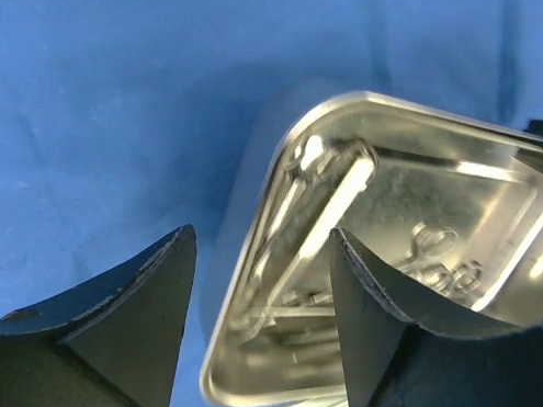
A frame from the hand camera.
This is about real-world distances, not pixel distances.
Pixel <431, 268> is how far from pixel <473, 262>? -> ~3.5 centimetres.
Please report the distance between the lens and pixel <21, 275>. -> ~24.5 centimetres.
From the camera, how far is pixel <361, 38>? -> ~25.2 centimetres.
Please report the distance between the lens and pixel <196, 290>. -> ~29.3 centimetres.
is pixel <87, 160> nearer to camera compared to pixel <431, 268> -> Yes.
Find the distance between pixel <473, 262> and the camera. -> ~28.3 centimetres.
